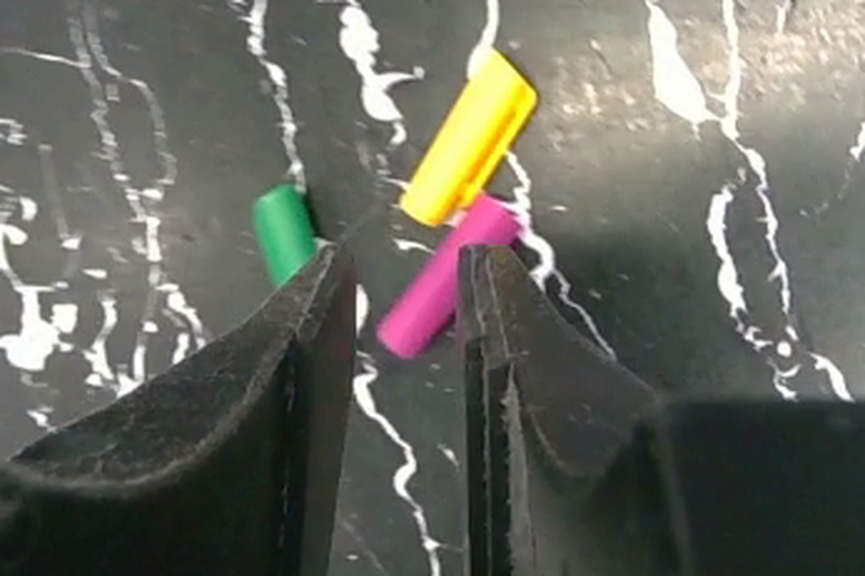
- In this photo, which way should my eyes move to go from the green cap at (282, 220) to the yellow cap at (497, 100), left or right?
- Right
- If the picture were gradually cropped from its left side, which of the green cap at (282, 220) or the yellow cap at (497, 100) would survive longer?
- The yellow cap
